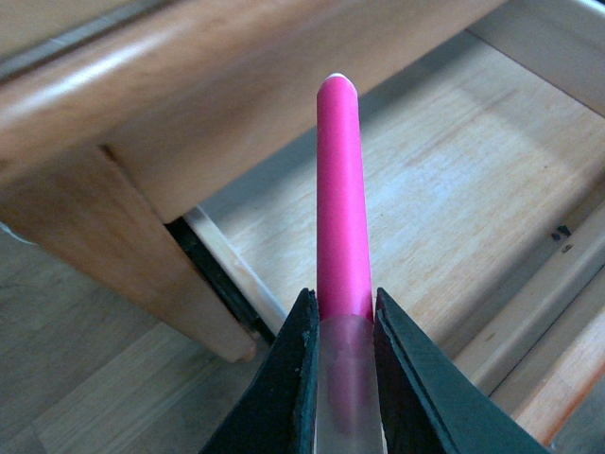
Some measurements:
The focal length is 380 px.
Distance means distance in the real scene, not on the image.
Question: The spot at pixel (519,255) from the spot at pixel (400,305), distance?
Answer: 10.1 centimetres

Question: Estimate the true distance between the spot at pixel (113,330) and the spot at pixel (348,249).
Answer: 58.8 centimetres

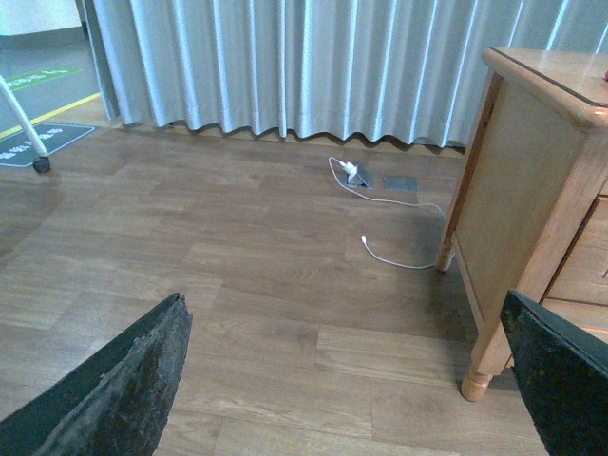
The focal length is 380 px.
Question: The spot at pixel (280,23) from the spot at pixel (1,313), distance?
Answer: 128.9 centimetres

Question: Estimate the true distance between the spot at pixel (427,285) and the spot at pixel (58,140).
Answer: 160.6 centimetres

